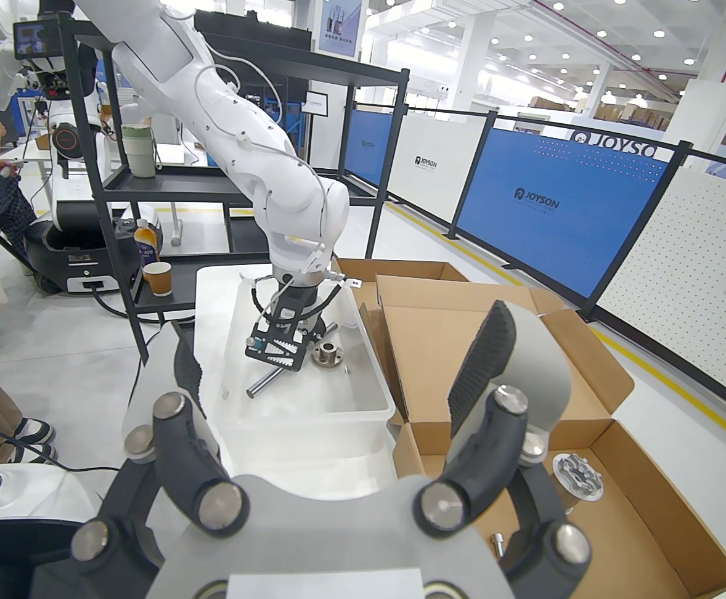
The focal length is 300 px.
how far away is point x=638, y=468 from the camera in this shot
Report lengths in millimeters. Around 386 millimeters.
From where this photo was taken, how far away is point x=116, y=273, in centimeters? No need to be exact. Around 81 centimeters.
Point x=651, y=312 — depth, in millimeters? Around 1728 millimeters.
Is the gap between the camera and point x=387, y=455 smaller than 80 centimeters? Yes.
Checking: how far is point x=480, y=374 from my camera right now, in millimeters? Around 90 millimeters.
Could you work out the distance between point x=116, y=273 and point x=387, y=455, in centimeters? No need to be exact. Around 92 centimeters.
